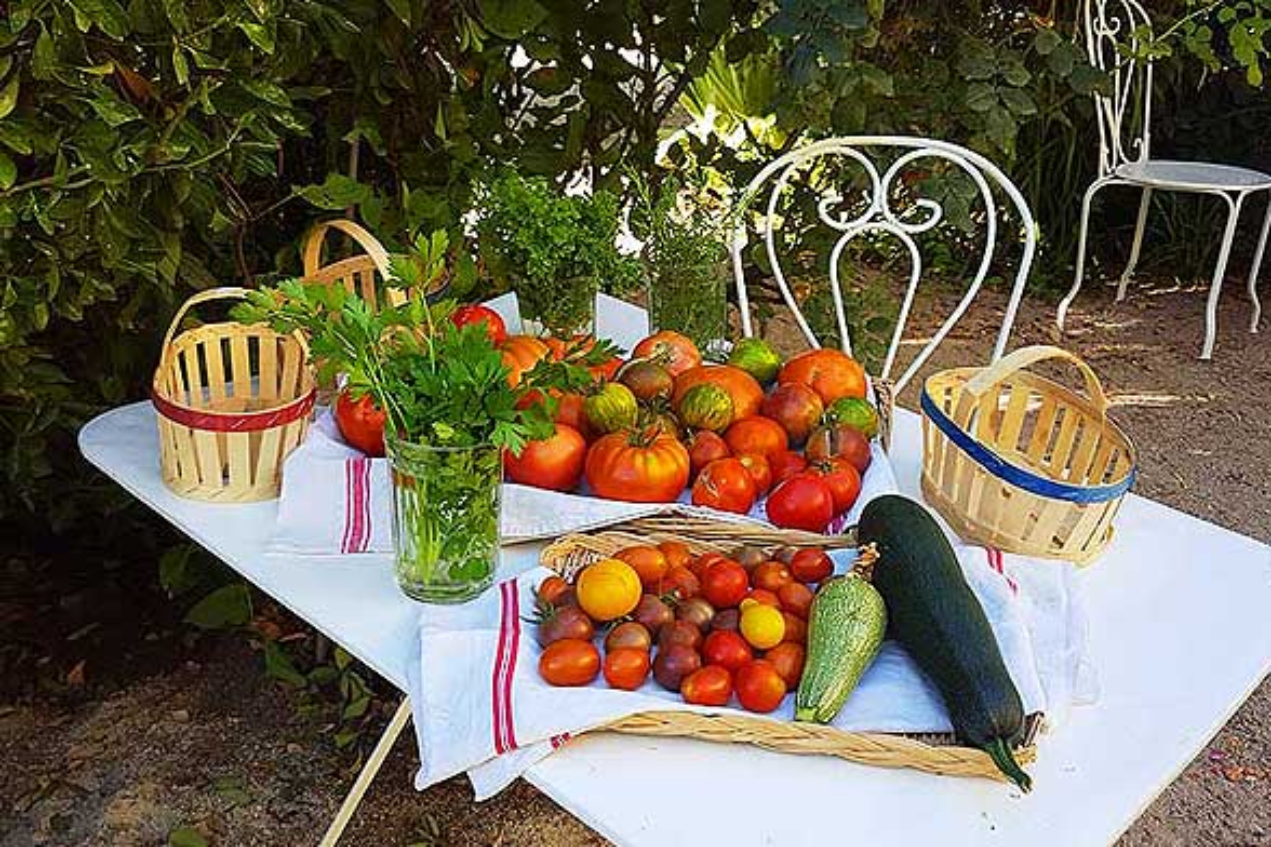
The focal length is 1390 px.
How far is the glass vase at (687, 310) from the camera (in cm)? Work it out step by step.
Edge pixels: (702, 259), (702, 349)
Actual size ≈ 11.5 cm
Size in pixels = 349 - 259 = 90 px
Depth = focal length × actual size / size in pixels = 1390 × 11.5 / 90 = 177.6 cm
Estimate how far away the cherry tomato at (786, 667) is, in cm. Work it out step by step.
Edge pixels: (768, 651), (796, 686)
Actual size ≈ 3.9 cm
Size in pixels = √((796 - 768)² + (686 - 651)²) = 45 px
Depth = focal length × actual size / size in pixels = 1390 × 3.9 / 45 = 120.5 cm
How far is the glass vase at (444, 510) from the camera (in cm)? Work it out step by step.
Edge pixels: (443, 446), (443, 604)
Actual size ≈ 14.6 cm
Size in pixels = 604 - 446 = 158 px
Depth = focal length × actual size / size in pixels = 1390 × 14.6 / 158 = 128.4 cm
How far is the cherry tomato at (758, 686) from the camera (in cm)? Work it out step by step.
Edge pixels: (761, 659), (761, 713)
Actual size ≈ 4.6 cm
Size in pixels = 713 - 659 = 54 px
Depth = focal length × actual size / size in pixels = 1390 × 4.6 / 54 = 118.4 cm
